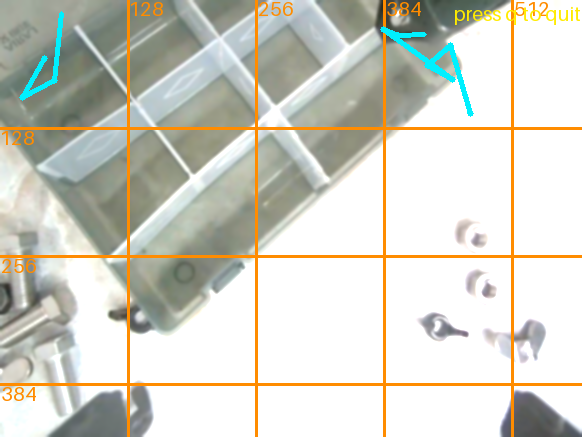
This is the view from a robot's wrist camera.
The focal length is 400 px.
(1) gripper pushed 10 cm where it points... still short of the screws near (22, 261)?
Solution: yes
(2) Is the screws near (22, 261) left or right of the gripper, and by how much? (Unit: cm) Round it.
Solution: left 21
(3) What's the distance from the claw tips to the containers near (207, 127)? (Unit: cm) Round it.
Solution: 28
